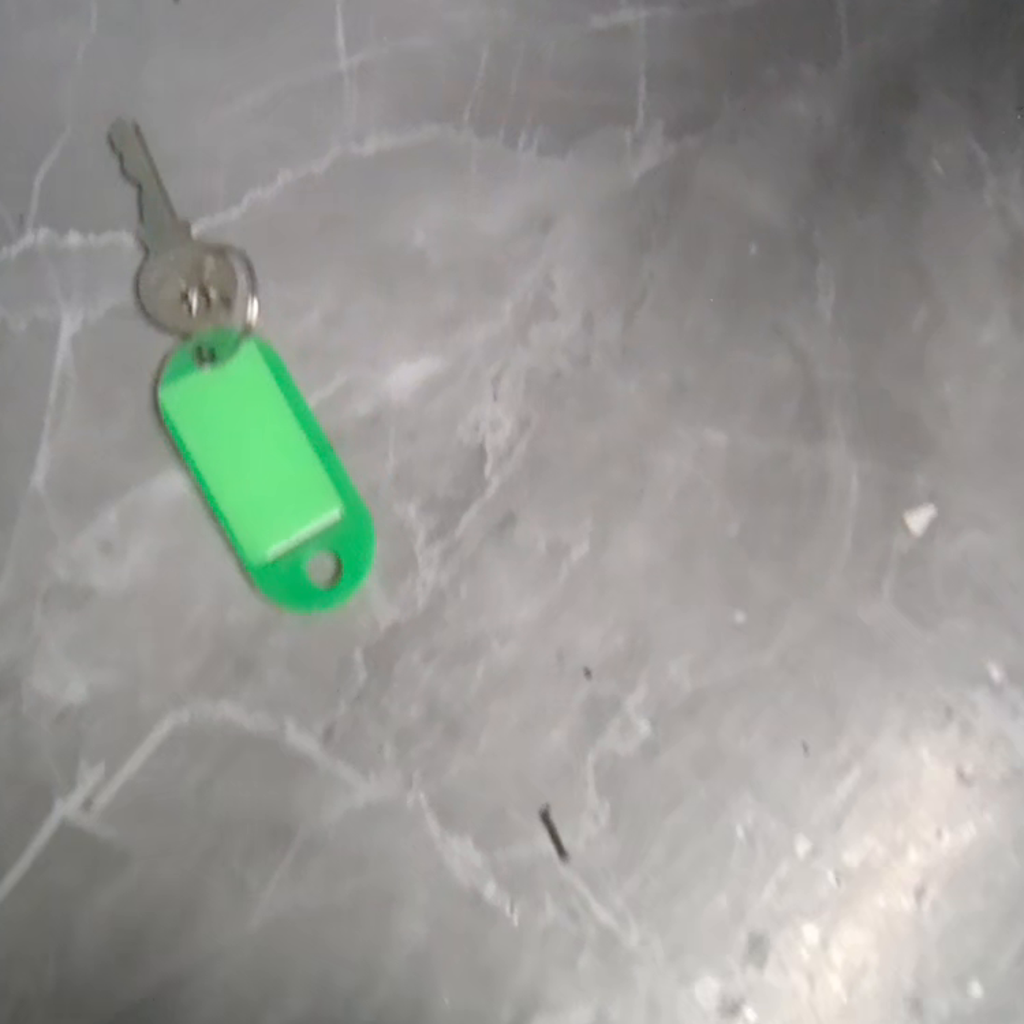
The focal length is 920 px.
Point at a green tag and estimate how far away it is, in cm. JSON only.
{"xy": [246, 436], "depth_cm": 15.2}
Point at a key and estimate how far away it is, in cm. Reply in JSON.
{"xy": [191, 281], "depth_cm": 15.7}
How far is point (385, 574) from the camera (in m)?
0.153
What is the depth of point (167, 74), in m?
0.163
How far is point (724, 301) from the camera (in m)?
0.162
